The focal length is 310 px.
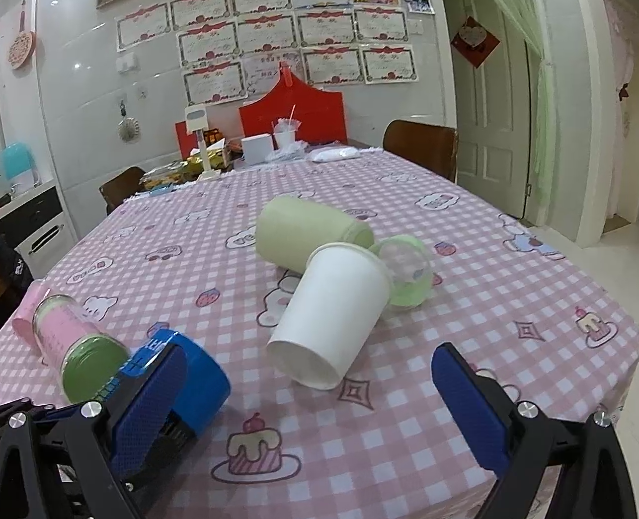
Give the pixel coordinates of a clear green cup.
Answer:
(407, 274)

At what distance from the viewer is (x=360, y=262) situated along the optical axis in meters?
0.215

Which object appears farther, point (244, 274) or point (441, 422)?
point (244, 274)

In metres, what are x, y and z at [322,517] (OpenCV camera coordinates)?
(0.003, 0.135, 0.119)

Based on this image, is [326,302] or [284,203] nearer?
[326,302]

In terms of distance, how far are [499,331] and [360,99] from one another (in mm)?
1345

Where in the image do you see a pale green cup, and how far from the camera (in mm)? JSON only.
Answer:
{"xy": [305, 234], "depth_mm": 286}

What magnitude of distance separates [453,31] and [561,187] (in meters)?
1.404

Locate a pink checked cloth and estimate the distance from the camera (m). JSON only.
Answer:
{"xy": [360, 433], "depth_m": 0.166}

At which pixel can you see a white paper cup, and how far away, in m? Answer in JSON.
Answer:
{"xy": [333, 316], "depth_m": 0.187}

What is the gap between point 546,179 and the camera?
1656 millimetres

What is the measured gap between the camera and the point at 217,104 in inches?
46.95

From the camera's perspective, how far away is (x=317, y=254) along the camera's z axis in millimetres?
233

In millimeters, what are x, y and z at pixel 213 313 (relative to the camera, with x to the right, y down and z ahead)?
(-105, 54, 289)

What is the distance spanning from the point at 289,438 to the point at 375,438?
0.053 m

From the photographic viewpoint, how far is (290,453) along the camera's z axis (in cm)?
15.8

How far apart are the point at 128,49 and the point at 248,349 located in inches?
59.24

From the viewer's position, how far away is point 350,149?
0.820m

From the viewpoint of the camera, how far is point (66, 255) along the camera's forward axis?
0.481 m

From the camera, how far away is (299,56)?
3.784ft

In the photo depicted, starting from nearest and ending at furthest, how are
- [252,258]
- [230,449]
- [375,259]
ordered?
[230,449] → [375,259] → [252,258]
